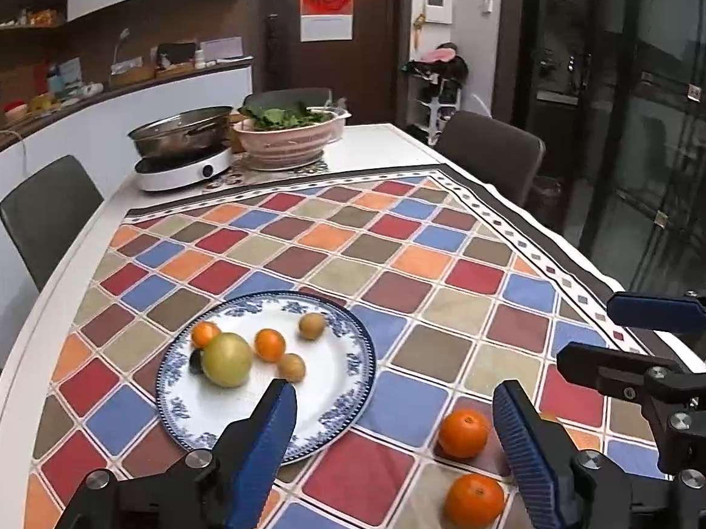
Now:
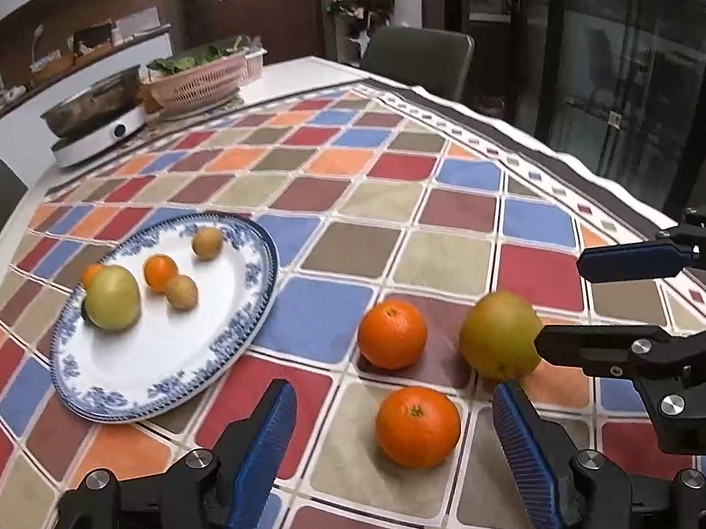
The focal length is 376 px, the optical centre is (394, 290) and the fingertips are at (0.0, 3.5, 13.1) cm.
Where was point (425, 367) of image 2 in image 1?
[484, 459]
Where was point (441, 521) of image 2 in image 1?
out of view
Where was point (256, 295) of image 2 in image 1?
[358, 384]
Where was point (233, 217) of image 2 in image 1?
[333, 305]
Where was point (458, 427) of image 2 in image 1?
[501, 502]
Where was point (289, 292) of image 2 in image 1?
[382, 383]
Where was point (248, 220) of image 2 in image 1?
[345, 309]
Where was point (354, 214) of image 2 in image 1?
[435, 320]
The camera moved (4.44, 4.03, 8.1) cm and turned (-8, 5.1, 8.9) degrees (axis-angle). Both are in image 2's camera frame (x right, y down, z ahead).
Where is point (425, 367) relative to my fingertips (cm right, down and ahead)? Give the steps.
Match in image 1: (484, 459)
Lens distortion: too large to triangulate
Depth by eye ≈ 22.0 cm
Right of the camera = (x - centre x) · depth / focal length = (425 - 394) · 22.0 / 376 = 1.8 cm
Down from the camera = (y - centre y) · depth / focal length = (367 - 290) · 22.0 / 376 = 4.5 cm
Offset = (right, down, depth) - fingertips = (1.8, 4.5, 22.0) - (0.0, 3.5, 13.1) = (1.8, 1.0, 8.9) cm
Would closing now pinch that exact spot? no
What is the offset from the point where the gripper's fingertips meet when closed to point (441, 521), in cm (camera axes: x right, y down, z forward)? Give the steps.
Match in image 1: out of view, so can't triangulate
Depth by eye ≈ 15.5 cm
Right of the camera ≈ 2.2 cm
Down from the camera ≈ 11.1 cm
Offset = (right, down, depth) - fingertips = (2.2, 11.1, 15.5) - (0.0, 3.5, 13.1) = (2.2, 7.6, 2.4) cm
Would closing now pinch that exact spot? no
